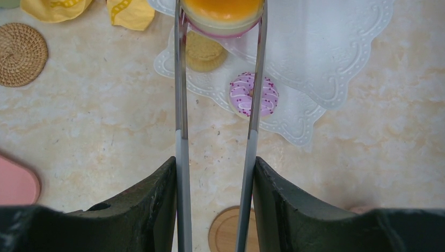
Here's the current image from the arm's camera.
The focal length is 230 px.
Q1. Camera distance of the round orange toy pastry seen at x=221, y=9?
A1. 0.153 meters.

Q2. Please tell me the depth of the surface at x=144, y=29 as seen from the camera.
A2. 0.357 meters.

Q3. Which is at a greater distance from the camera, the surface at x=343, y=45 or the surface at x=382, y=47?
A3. The surface at x=382, y=47.

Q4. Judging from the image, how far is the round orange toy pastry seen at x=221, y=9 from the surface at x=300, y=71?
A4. 0.090 meters.

